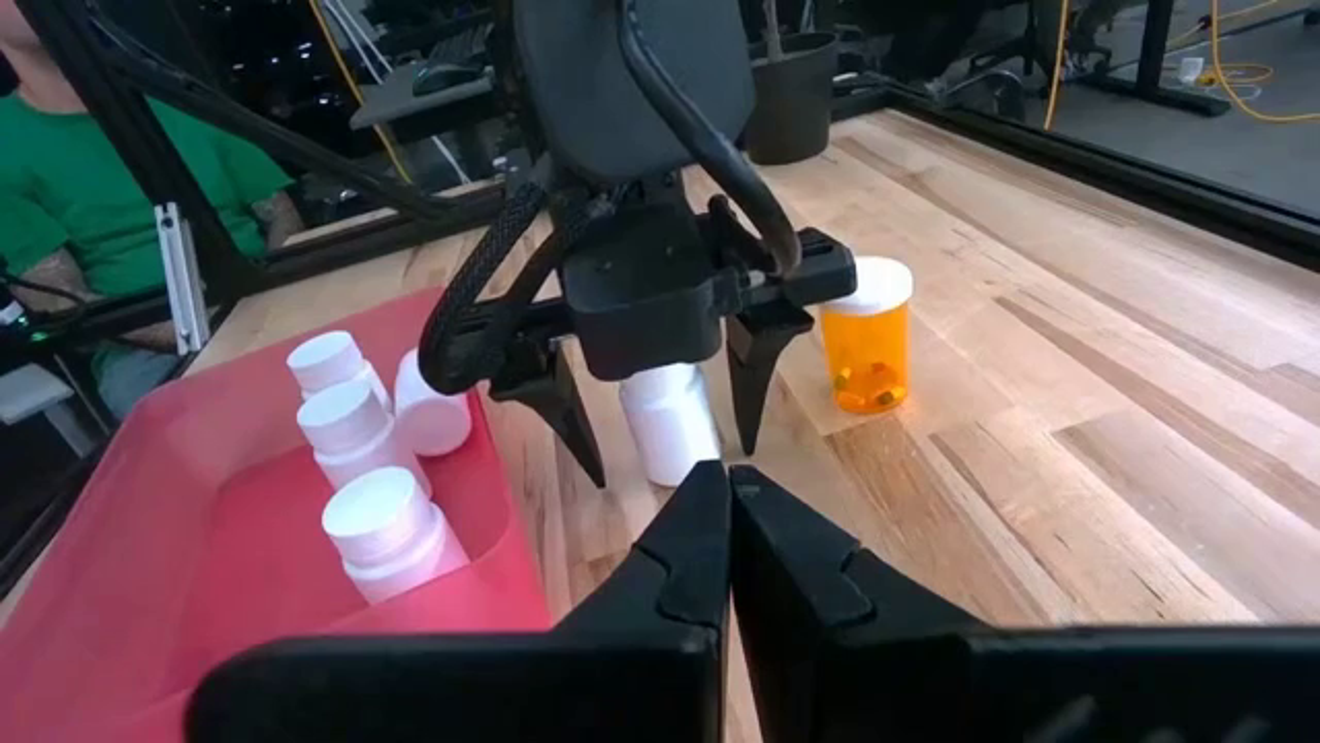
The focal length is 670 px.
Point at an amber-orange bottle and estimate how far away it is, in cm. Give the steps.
Pixel: (869, 329)
Edges: (860, 414), (869, 257)
Span in the image = √((869 - 860)² + (414 - 257)²) = 157 px
Physical span ≈ 7.7 cm
Distance = focal length · physical span / span in the image = 670 · 7.7 / 157 = 32.9 cm
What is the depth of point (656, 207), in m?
0.246
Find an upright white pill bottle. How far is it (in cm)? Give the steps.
Pixel: (669, 420)
Edges: (633, 436), (710, 413)
Span in the image = √((710 - 633)² + (436 - 413)²) = 80 px
Physical span ≈ 3.7 cm
Distance = focal length · physical span / span in the image = 670 · 3.7 / 80 = 31.0 cm
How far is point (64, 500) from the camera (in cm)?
44.5
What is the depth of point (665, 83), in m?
0.163
